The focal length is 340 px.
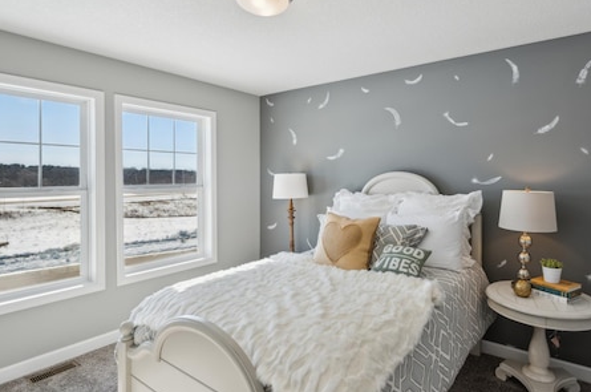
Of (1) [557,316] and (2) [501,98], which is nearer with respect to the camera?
(1) [557,316]

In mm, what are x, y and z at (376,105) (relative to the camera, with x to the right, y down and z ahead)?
(840, -917, 3332)

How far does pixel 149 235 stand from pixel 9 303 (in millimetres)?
1108

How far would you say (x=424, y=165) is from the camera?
3.01m

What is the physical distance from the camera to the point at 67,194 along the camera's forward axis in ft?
10.1

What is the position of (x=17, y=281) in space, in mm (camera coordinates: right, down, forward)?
(-2070, 632, 2968)

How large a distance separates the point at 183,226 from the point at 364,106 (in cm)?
231

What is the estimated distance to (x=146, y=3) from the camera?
213cm

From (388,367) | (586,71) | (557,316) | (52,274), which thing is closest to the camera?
(388,367)

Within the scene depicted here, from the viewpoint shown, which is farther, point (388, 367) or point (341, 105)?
point (341, 105)

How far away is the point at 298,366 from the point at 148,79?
10.1ft

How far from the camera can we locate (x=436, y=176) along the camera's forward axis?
2.93 meters

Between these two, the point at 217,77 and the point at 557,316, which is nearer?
the point at 557,316

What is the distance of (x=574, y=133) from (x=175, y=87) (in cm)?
355

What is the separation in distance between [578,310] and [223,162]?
3.47 meters

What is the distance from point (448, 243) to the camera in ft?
7.86

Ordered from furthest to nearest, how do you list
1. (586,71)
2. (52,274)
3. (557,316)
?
(52,274) > (586,71) > (557,316)

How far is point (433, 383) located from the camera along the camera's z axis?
156 cm

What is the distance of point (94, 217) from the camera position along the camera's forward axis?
10.4 feet

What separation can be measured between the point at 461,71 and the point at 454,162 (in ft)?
2.60

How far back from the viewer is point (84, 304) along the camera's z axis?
3.15 m

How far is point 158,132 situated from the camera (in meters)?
3.66

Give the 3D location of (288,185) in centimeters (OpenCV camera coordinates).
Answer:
(-3, -13, 369)
